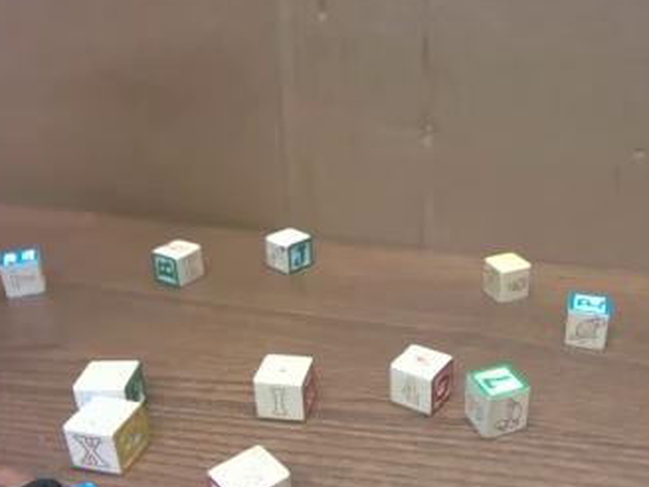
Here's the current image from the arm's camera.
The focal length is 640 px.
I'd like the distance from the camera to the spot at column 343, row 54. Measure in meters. roughly 0.603 m
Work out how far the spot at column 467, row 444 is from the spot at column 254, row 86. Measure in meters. roughly 0.423 m
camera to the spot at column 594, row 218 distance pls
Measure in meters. roughly 0.564 m
